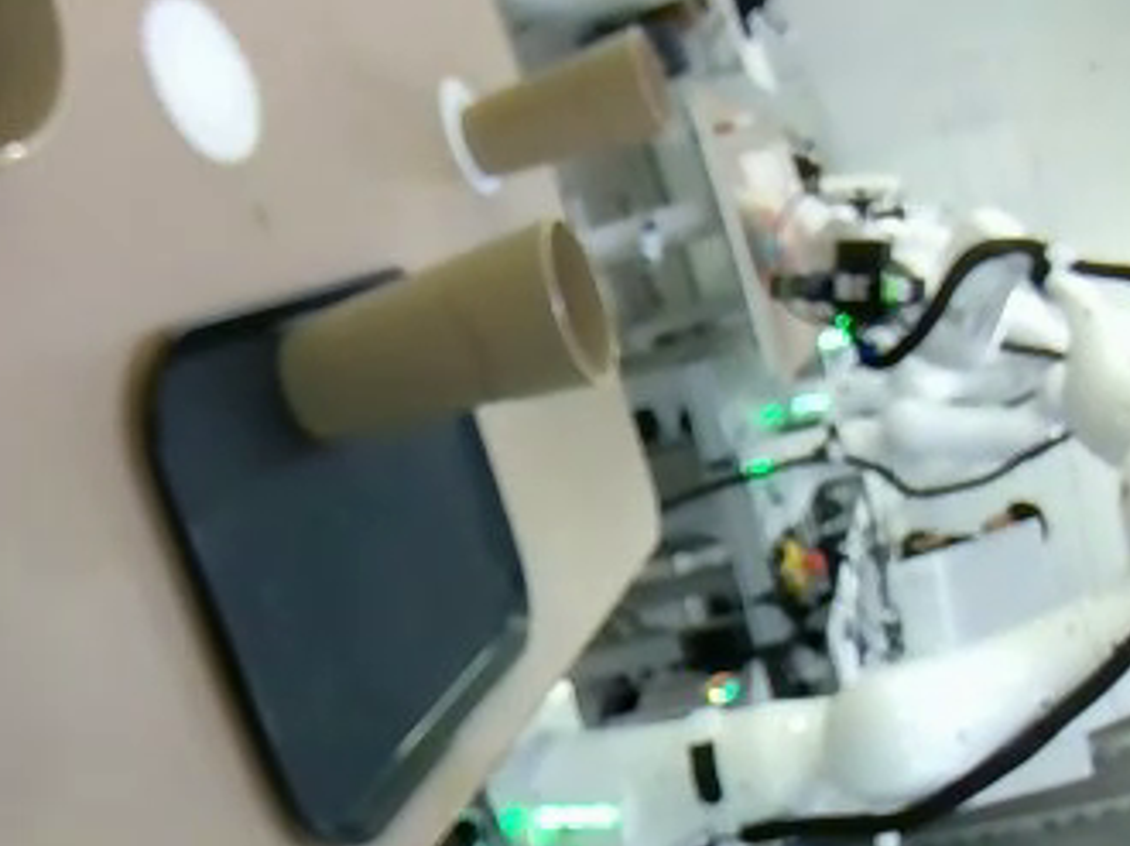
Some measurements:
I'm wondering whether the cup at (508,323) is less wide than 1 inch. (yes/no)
No.
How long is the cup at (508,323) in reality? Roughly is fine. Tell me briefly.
Estimated 7 inches.
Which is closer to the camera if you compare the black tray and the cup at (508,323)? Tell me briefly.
The cup is in front.
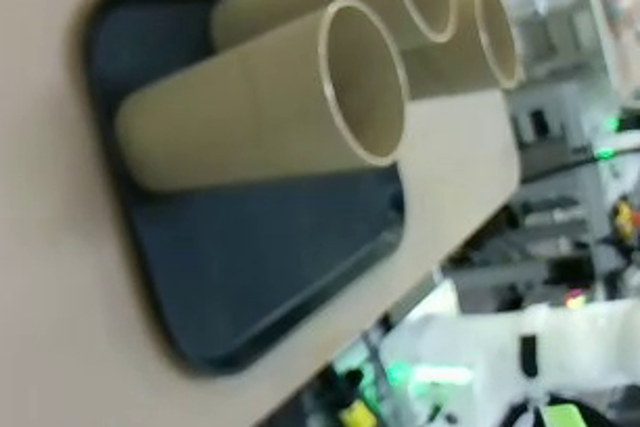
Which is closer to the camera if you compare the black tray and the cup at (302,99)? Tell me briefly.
The cup is in front.
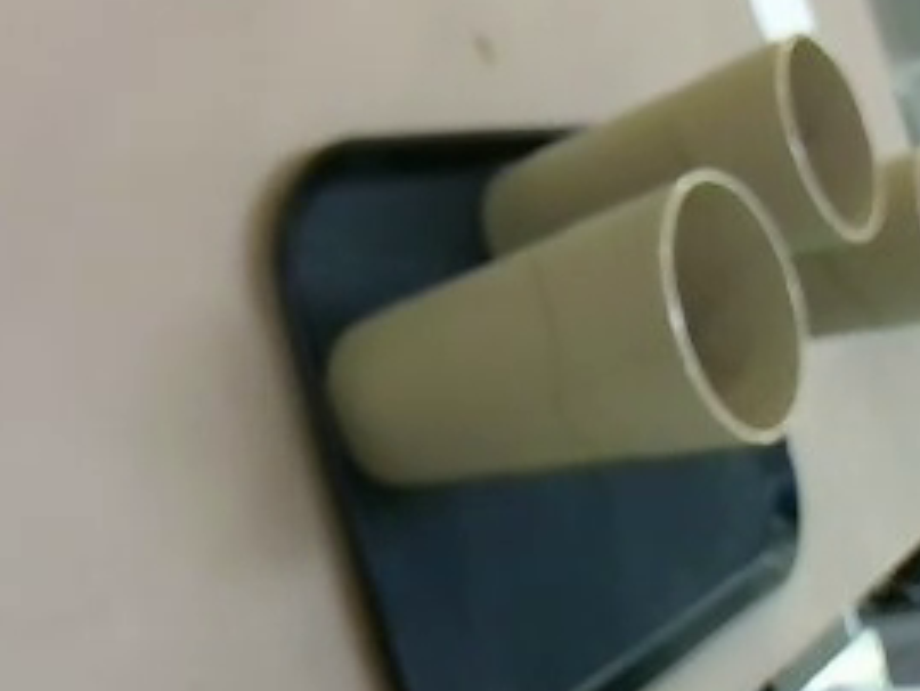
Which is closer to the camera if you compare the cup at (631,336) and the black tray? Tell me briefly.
The cup is in front.
